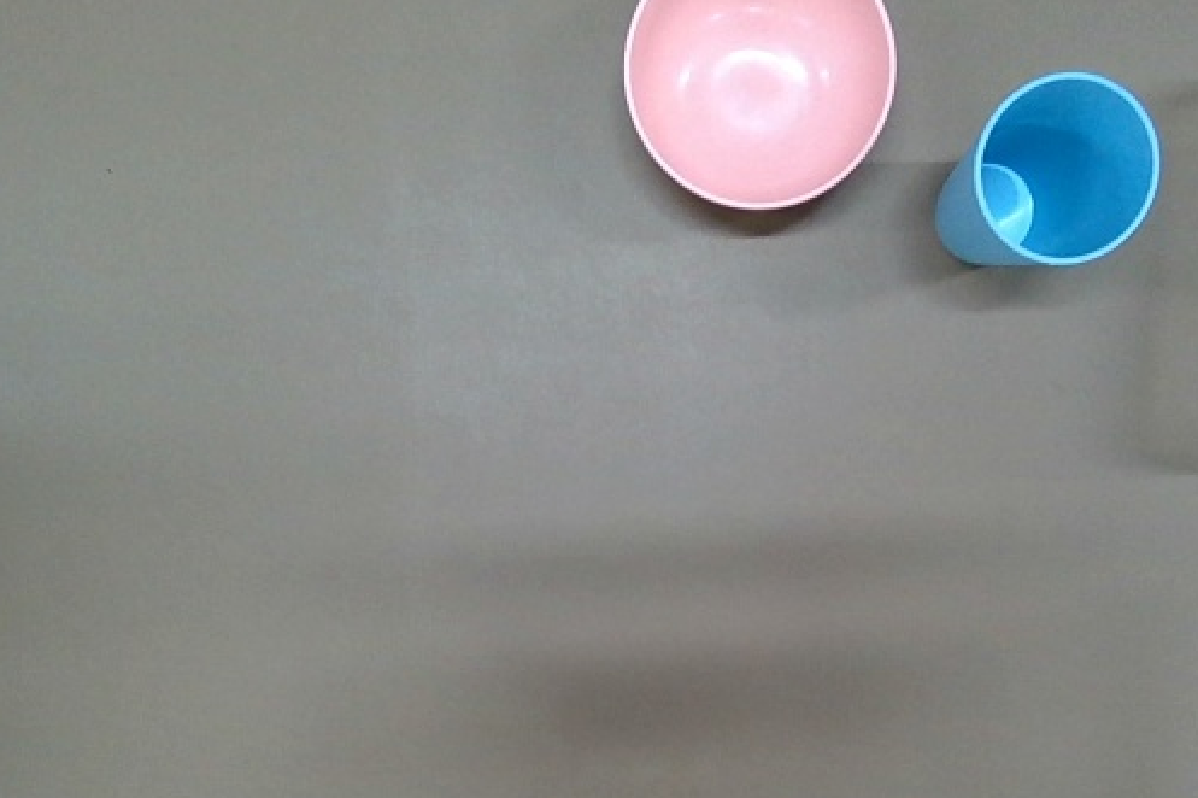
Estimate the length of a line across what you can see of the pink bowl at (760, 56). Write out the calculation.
Actual size ≈ 13.5 cm
Edges: (625, 73), (895, 73)
Size in pixels = 895 − 625 = 270 px
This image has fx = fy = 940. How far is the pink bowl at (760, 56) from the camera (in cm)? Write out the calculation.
Distance from the camera = focal length × actual size ÷ size in pixels = 940 × 13.5 ÷ 270 = 47.0 cm
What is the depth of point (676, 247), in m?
0.527
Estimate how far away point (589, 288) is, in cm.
53.0
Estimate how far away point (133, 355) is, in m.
0.537
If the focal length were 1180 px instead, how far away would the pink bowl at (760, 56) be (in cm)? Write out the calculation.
Distance from the camera = focal length × actual size ÷ size in pixels = 1180 × 13.5 ÷ 270 = 59.0 cm
